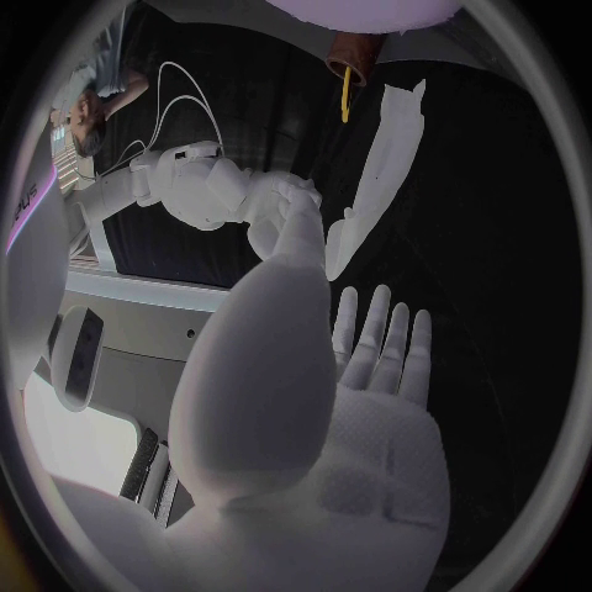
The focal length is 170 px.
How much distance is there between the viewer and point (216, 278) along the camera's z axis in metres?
1.58

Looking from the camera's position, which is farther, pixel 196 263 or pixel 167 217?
pixel 196 263

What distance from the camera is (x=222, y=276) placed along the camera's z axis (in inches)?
61.86

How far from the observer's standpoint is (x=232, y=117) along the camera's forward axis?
2.637 ft

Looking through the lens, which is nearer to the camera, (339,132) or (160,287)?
(339,132)

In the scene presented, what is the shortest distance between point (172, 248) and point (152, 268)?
37.7cm

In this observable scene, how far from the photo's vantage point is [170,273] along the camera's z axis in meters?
1.45

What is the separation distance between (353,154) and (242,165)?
2.488 ft

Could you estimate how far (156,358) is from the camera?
3.619 ft

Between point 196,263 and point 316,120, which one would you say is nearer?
point 316,120

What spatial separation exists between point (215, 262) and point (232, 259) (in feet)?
0.59

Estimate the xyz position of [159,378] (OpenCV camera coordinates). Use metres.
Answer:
(-1.170, 0.551, 1.072)

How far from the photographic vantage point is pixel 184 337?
1.29 metres

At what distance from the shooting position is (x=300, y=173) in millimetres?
1078

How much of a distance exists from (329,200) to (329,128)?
414 mm

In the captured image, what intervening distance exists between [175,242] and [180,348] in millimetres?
759

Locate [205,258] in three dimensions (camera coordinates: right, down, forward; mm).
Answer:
(-859, -289, 1410)

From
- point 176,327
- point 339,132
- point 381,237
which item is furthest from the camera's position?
point 176,327

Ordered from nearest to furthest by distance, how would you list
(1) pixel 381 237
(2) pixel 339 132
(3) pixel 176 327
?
(1) pixel 381 237, (2) pixel 339 132, (3) pixel 176 327

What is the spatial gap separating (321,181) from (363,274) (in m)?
0.62

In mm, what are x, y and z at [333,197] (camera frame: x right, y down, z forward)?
(209, -460, 893)

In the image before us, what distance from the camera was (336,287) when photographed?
34.41 inches

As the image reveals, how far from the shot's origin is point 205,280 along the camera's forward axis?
1.59 meters
